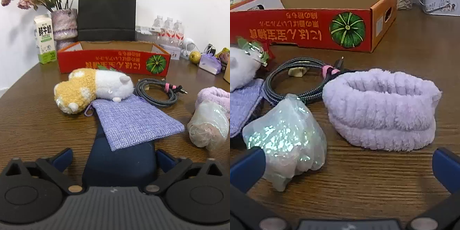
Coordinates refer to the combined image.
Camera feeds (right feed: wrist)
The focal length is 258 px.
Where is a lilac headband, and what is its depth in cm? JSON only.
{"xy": [380, 105], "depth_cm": 19.7}
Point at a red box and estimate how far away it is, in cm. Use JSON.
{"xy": [294, 33], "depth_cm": 43.1}
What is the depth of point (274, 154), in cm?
16.3
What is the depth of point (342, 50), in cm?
41.7
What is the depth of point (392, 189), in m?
0.186
